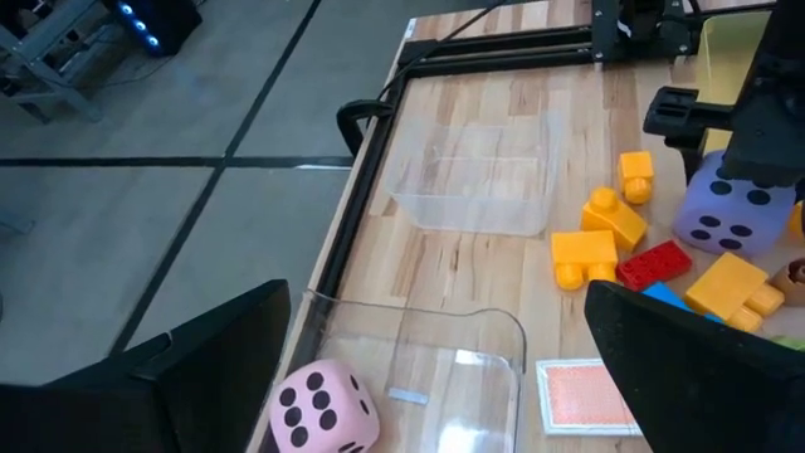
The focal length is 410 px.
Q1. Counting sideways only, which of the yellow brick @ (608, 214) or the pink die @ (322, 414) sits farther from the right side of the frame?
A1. the pink die

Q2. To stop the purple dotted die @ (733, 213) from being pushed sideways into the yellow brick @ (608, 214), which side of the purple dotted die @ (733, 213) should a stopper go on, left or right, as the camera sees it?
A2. left

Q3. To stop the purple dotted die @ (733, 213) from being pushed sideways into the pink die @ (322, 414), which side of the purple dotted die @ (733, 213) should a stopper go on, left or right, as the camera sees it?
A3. left

